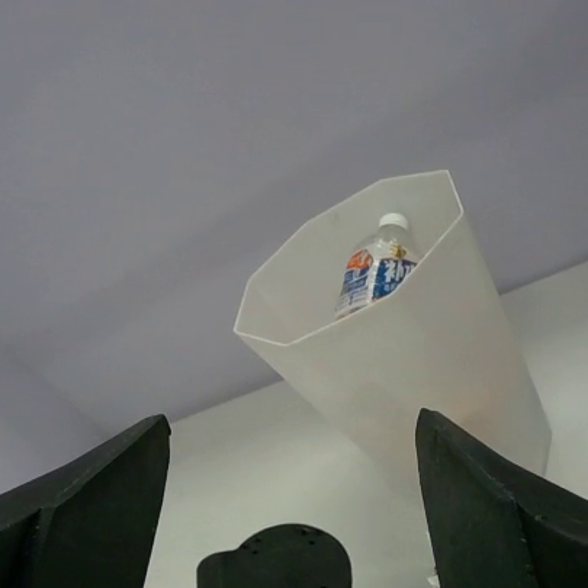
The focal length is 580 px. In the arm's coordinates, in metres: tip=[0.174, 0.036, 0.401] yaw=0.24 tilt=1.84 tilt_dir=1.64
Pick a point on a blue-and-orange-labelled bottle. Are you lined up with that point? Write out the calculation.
Blue-and-orange-labelled bottle: pixel (385, 257)
Where the gripper would land, going straight down: below the image
Error right in the image ~ 0.005 m
Error up in the image ~ 0.335 m
Image right, in the arm's axes = (cos(yaw), sin(yaw)) = (cos(0.24), sin(0.24)) = (0.971, 0.238)
Image up, in the arm's axes = (-sin(yaw), cos(yaw)) = (-0.238, 0.971)
Move = error right * image right + error up * image up = 0.005 * (0.971, 0.238) + 0.335 * (-0.238, 0.971) = (-0.075, 0.326) m
Target = tip + move = (0.174, 0.036) + (-0.075, 0.326) = (0.099, 0.362) m
Length of the move = sqrt((-0.075)**2 + 0.326**2) = 0.335 m
Lined up (within 0.02 m)? 0.335 >= 0.02, so no
